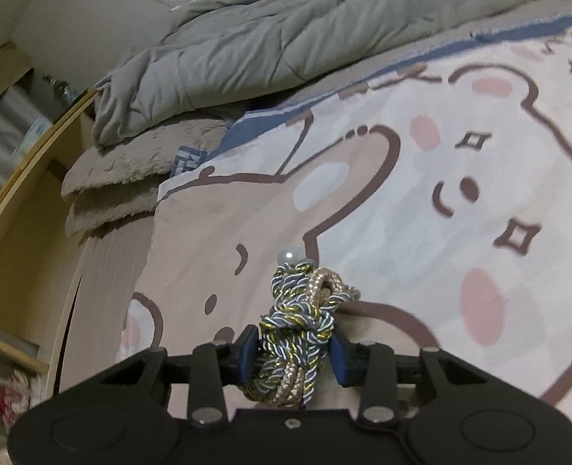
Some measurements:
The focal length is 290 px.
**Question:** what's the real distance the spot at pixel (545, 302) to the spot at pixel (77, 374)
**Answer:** around 634 millimeters

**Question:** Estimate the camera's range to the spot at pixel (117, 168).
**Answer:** around 501 millimeters

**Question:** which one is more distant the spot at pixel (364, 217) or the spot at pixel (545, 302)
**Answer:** the spot at pixel (364, 217)

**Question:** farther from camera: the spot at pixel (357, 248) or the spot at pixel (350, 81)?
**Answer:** the spot at pixel (350, 81)

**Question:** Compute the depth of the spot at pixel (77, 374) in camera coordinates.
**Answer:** around 385 millimeters

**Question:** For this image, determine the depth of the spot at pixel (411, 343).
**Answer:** around 159 millimeters

